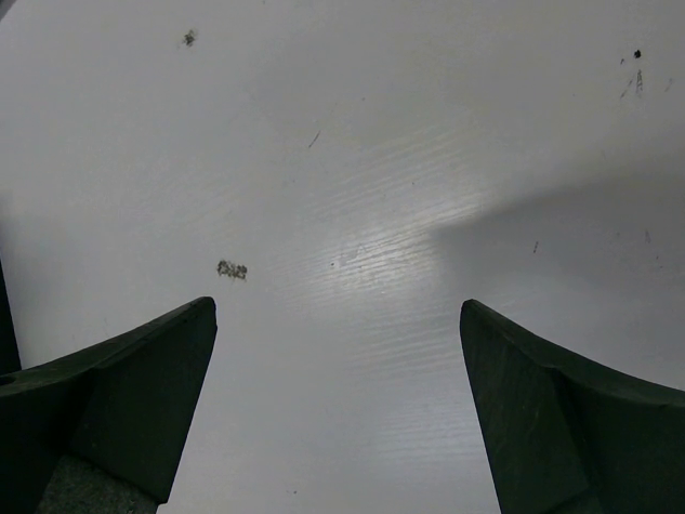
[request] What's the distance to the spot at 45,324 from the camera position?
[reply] 456 mm.
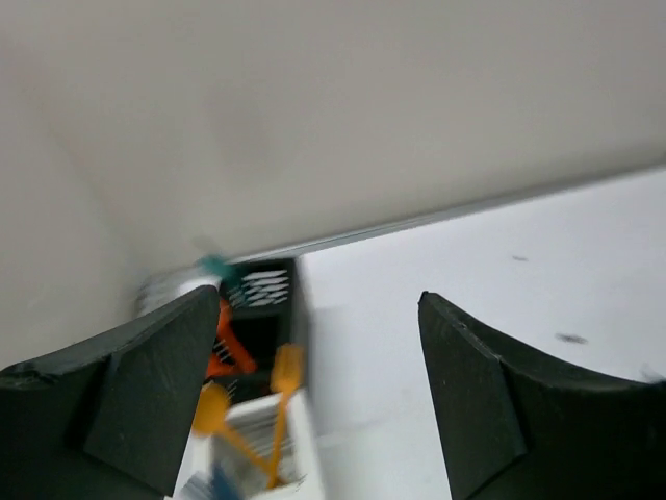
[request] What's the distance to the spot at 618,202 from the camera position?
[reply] 758 mm.
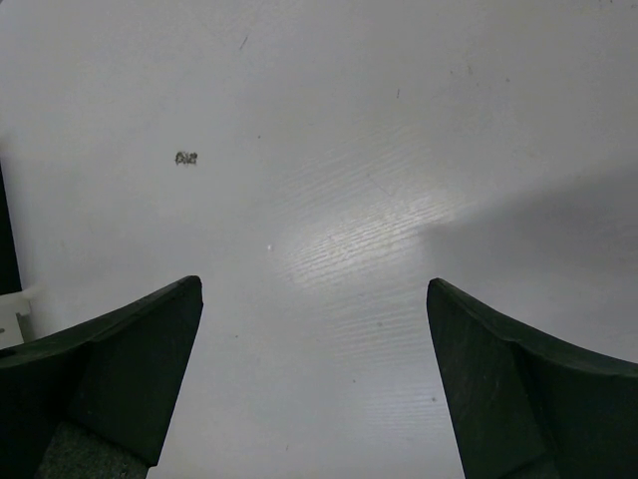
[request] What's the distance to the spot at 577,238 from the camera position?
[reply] 220 mm.
